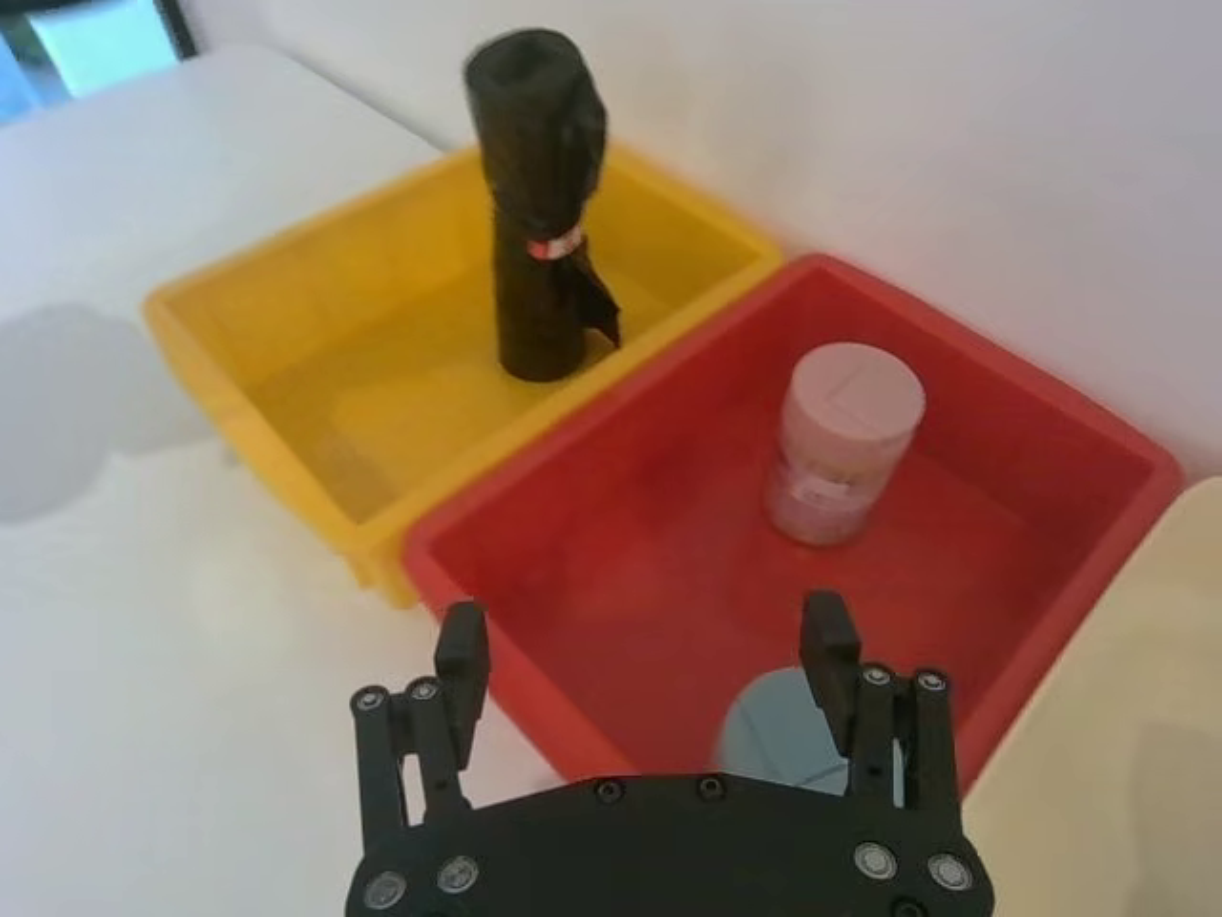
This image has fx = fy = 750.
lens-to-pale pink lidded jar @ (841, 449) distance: 28 cm
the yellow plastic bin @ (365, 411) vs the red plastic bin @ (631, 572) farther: the yellow plastic bin
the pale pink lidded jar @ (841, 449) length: 9 cm
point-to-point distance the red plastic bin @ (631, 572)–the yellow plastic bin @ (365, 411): 16 cm
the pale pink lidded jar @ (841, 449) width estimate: 5 cm
